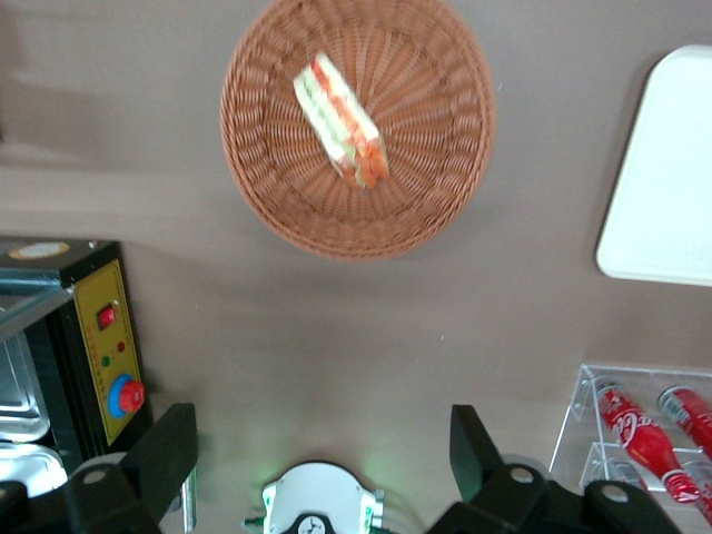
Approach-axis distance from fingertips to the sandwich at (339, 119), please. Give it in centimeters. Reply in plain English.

Measured along the approach axis, the fingertips are short of the sandwich at (339, 119) by 27.9 cm.

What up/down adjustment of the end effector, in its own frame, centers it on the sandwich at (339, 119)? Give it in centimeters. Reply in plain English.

In the gripper's own frame, the vertical correction needed to align with the sandwich at (339, 119) is 15.5 cm up.

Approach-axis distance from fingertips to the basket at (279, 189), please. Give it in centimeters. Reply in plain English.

Measured along the approach axis, the fingertips are short of the basket at (279, 189) by 38.0 cm.

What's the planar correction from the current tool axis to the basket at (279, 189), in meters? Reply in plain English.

Aligning the claw with the basket at (279, 189) in the gripper frame takes 0.082 m to the left and 0.092 m up.

